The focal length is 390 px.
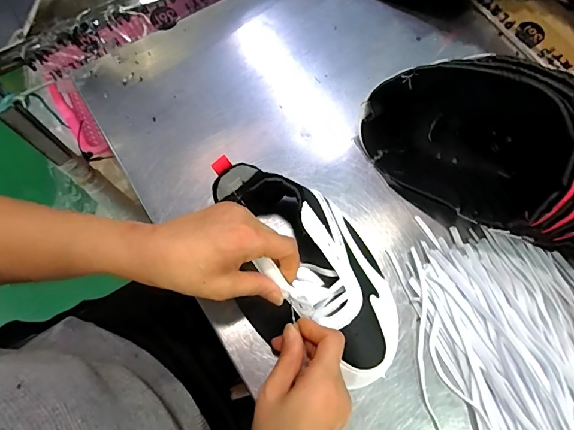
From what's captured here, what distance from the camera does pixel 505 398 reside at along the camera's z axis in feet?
1.097

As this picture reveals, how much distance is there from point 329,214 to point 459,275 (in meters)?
0.143

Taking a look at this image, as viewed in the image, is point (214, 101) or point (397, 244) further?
point (214, 101)

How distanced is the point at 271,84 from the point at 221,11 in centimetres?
13.6

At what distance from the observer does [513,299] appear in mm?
360

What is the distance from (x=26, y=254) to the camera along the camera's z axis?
281 millimetres

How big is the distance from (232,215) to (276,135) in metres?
0.175

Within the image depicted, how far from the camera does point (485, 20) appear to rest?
0.502 m

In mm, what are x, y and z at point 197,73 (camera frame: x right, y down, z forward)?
(-111, -175, 476)

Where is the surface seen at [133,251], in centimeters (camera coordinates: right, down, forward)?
(-11.1, 2.7, 28.0)

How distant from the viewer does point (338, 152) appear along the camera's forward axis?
437mm

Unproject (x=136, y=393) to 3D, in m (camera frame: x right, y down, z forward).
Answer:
(-0.125, 0.149, 0.322)

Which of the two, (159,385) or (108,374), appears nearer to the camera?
(108,374)

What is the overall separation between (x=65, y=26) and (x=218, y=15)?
19.2cm

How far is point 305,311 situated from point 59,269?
20.1cm

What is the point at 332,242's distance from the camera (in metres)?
0.339

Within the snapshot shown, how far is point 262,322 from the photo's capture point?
372 mm

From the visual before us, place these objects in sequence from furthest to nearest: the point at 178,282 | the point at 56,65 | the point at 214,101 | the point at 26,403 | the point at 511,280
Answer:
the point at 56,65
the point at 214,101
the point at 511,280
the point at 178,282
the point at 26,403

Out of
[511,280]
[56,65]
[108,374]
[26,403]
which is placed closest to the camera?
[26,403]

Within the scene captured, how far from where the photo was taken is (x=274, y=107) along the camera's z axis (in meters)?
0.456

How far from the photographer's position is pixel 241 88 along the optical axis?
464 mm

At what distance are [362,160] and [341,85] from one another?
0.107 metres

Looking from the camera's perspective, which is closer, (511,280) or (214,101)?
(511,280)
